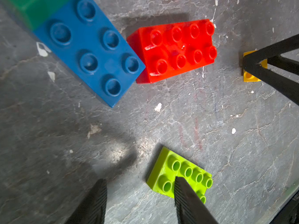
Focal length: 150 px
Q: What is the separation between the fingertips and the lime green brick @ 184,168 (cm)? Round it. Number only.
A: 4
